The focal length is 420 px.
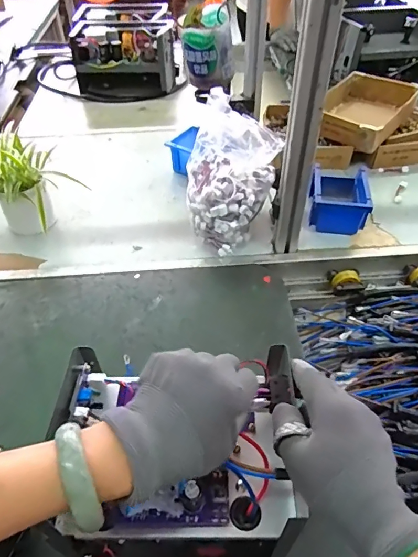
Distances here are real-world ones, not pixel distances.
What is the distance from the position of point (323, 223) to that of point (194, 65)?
0.402 metres

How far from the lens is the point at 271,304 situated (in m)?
0.696

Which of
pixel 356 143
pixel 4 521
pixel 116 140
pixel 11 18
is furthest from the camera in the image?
pixel 11 18

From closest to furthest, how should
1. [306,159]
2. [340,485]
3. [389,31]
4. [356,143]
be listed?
[340,485], [306,159], [356,143], [389,31]

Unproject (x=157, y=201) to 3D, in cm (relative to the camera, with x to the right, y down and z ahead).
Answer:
(-10.9, -16.4, 89.8)

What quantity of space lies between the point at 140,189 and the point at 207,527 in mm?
721

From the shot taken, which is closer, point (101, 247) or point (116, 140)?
point (101, 247)

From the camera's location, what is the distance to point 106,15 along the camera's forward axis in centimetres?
138.6

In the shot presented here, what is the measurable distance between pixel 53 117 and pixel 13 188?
0.546 meters

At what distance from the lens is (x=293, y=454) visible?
29.8cm

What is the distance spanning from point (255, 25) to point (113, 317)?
695 millimetres

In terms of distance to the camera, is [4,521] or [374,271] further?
[374,271]

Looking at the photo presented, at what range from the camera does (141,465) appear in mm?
280

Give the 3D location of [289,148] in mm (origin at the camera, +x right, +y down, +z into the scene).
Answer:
(120, -193, 626)

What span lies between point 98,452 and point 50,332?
0.419 metres

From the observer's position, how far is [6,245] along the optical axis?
33.24 inches

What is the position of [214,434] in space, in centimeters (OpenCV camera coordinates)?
(0.4, 11.2, 30.2)

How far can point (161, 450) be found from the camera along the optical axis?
0.935 ft

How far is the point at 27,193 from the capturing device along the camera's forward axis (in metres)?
0.751

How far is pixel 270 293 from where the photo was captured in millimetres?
709

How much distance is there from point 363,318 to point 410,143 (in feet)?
1.520

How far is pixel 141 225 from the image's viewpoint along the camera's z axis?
847mm
